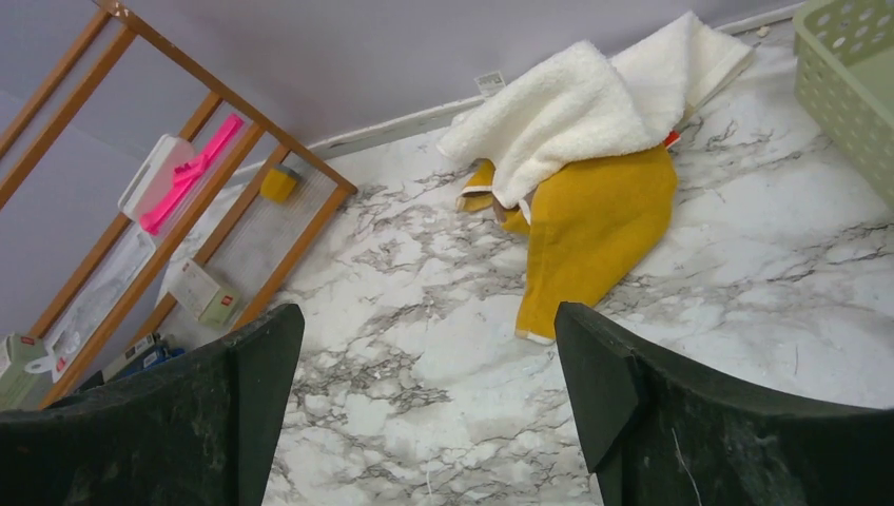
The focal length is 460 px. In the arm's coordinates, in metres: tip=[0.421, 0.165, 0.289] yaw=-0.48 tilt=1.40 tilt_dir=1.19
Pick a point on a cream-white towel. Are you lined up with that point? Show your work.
Cream-white towel: at (590, 105)
Going straight down, the gripper lands at: (601, 421)
Gap right in the image ~ 0.050 m (as if seen from straight overhead; perspective puts the point's pixel left of the landing spot)
Gap up in the image ~ 0.228 m
Image right, in the arm's axes = (cos(yaw), sin(yaw)) = (cos(-0.48), sin(-0.48)) = (0.887, -0.462)
Image up, in the arm's axes = (-sin(yaw), cos(yaw)) = (0.462, 0.887)
Move = gap right * image right + gap up * image up = 0.050 * (0.887, -0.462) + 0.228 * (0.462, 0.887) = (0.150, 0.179) m
Goal = tip + move = (0.421, 0.165) + (0.150, 0.179) = (0.571, 0.344) m
Length of the move = sqrt(0.150**2 + 0.179**2) = 0.234 m
Lined up (within 0.02 m)? 0.234 >= 0.02, so no
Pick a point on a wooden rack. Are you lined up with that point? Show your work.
Wooden rack: at (135, 28)
Going straight down, the gripper lands at: (601, 421)
Gap right in the image ~ -0.257 m
Gap up in the image ~ 0.280 m
Image right, in the arm's axes = (cos(yaw), sin(yaw)) = (cos(-0.48), sin(-0.48)) = (0.887, -0.462)
Image up, in the arm's axes = (-sin(yaw), cos(yaw)) = (0.462, 0.887)
Move = gap right * image right + gap up * image up = -0.257 * (0.887, -0.462) + 0.280 * (0.462, 0.887) = (-0.099, 0.367) m
Goal = tip + move = (0.421, 0.165) + (-0.099, 0.367) = (0.322, 0.532) m
Length of the move = sqrt((-0.099)**2 + 0.367**2) = 0.380 m
Lined up (within 0.02 m)? 0.380 >= 0.02, so no
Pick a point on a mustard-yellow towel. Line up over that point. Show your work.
Mustard-yellow towel: at (603, 202)
Going straight down, the gripper lands at: (601, 421)
Gap right in the image ~ 0.039 m
Gap up in the image ~ 0.163 m
Image right, in the arm's axes = (cos(yaw), sin(yaw)) = (cos(-0.48), sin(-0.48)) = (0.887, -0.462)
Image up, in the arm's axes = (-sin(yaw), cos(yaw)) = (0.462, 0.887)
Move = gap right * image right + gap up * image up = 0.039 * (0.887, -0.462) + 0.163 * (0.462, 0.887) = (0.110, 0.127) m
Goal = tip + move = (0.421, 0.165) + (0.110, 0.127) = (0.531, 0.292) m
Length of the move = sqrt(0.110**2 + 0.127**2) = 0.168 m
Lined up already (within 0.02 m)? 0.168 >= 0.02, so no
